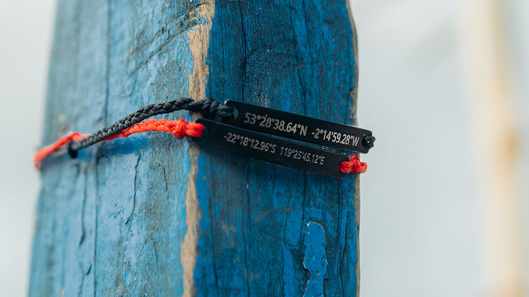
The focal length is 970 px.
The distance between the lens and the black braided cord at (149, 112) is 27.5 centimetres.
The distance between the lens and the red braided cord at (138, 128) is 27.8 centimetres.
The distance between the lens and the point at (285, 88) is 28.4 centimetres.
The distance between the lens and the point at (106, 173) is 30.2 centimetres.
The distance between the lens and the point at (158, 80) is 28.5 centimetres.
